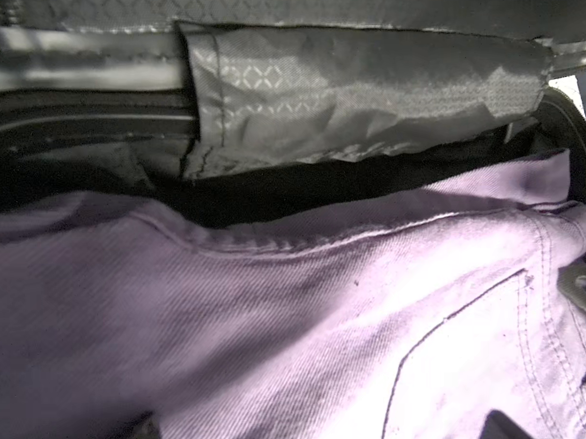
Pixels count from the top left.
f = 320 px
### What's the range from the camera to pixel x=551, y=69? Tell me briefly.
Approximately 7.7 inches.

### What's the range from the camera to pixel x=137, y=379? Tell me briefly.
Approximately 3.6 inches.

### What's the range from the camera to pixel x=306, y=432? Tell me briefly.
Approximately 4.3 inches.

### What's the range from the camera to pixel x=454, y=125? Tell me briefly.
Approximately 7.1 inches.

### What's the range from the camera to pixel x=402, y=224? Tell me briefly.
Approximately 6.1 inches.

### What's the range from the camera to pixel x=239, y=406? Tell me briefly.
Approximately 4.0 inches.

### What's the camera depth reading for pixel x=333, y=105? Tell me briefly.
Looks like 5.0 inches.

